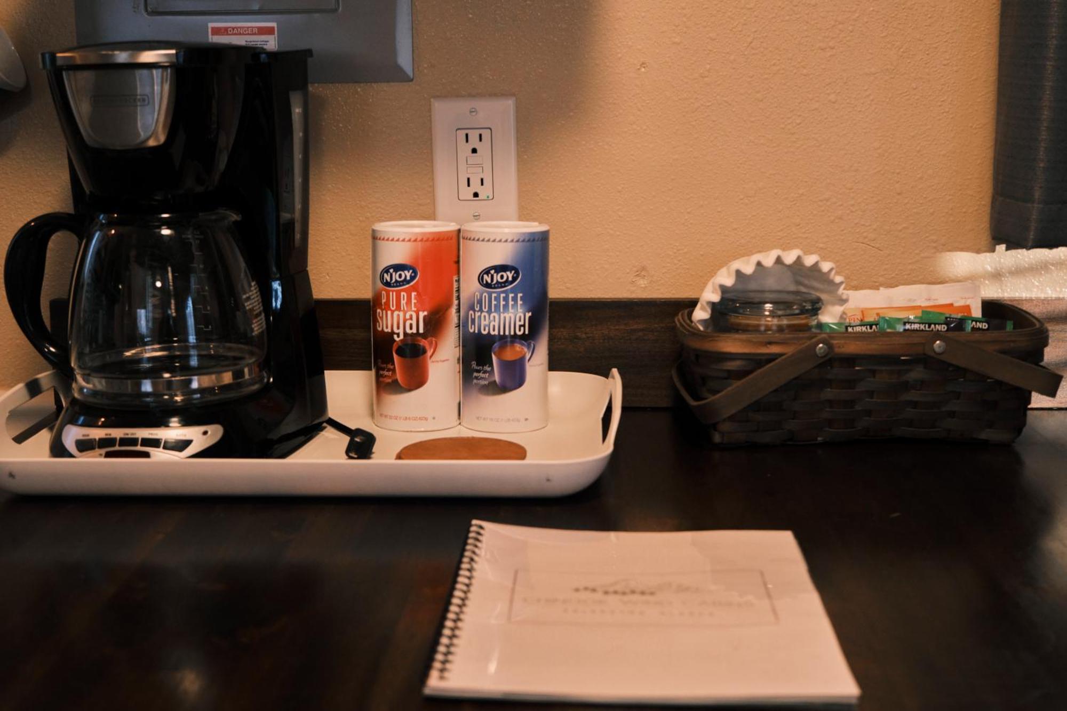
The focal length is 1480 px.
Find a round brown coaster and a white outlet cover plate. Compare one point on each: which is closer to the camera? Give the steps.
Round brown coaster: pixel (463, 448), depth: about 106.5 cm
White outlet cover plate: pixel (451, 170), depth: about 122.7 cm
Depths: 106.5 < 122.7
Closer: round brown coaster
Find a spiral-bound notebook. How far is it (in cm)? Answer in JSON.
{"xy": [637, 620], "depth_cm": 84.1}
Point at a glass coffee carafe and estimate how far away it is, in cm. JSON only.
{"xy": [162, 313], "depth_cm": 105.6}
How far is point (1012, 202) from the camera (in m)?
1.16
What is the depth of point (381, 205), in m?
1.25
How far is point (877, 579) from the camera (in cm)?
90.6
